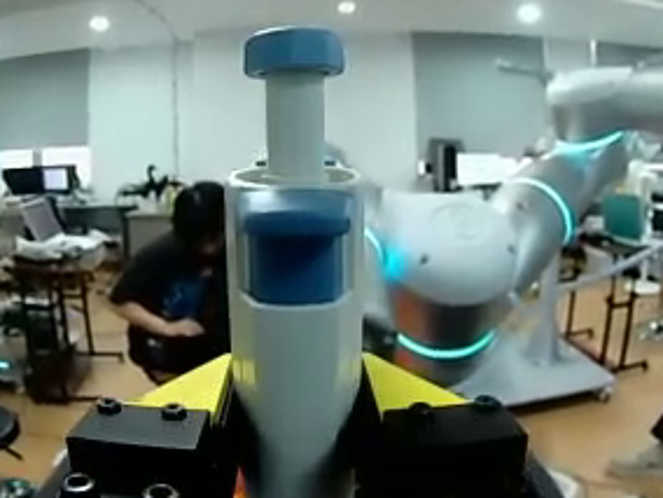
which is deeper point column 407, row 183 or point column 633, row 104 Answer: Point column 407, row 183.
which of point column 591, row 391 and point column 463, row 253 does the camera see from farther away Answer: Point column 591, row 391.
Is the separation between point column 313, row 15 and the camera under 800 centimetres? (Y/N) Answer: Y.
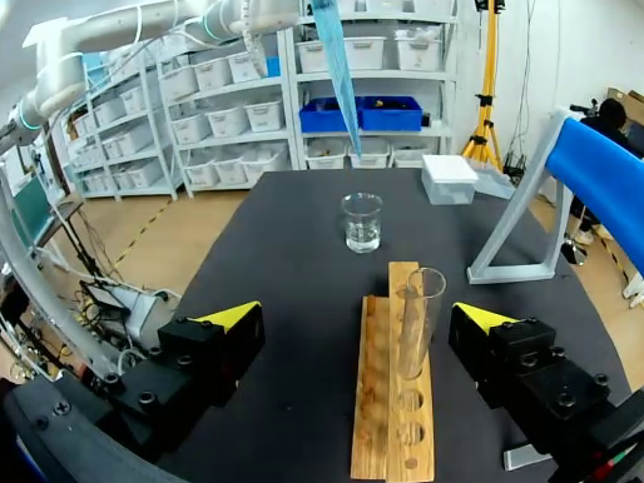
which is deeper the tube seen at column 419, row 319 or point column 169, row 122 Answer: Point column 169, row 122.
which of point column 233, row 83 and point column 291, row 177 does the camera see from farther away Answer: Point column 233, row 83.
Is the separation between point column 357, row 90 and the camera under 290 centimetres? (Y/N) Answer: Y.
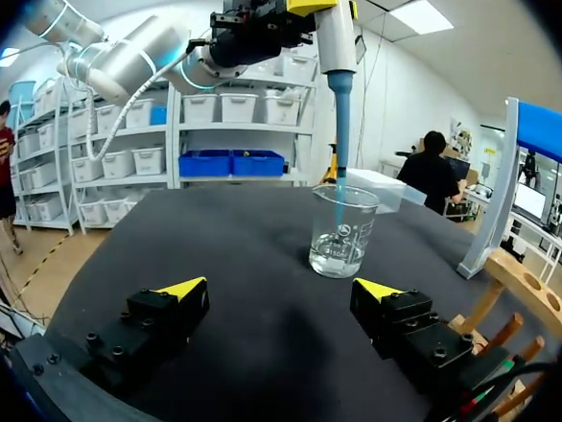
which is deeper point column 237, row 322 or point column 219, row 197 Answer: Point column 219, row 197.
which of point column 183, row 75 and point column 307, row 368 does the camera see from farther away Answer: Point column 183, row 75.
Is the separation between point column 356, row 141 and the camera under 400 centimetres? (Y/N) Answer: Y.
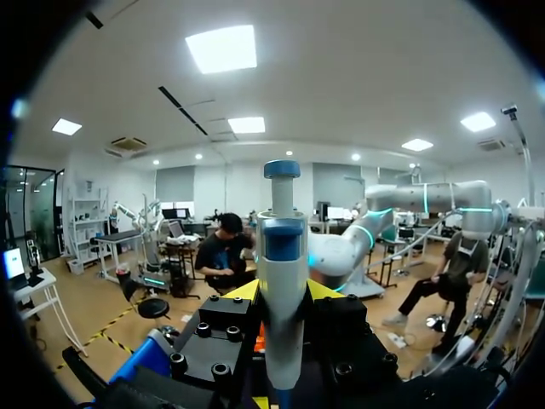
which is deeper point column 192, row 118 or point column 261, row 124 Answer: Point column 261, row 124.
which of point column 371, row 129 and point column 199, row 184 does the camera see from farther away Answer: Point column 199, row 184.
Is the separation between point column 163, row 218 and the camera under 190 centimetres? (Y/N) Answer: N.
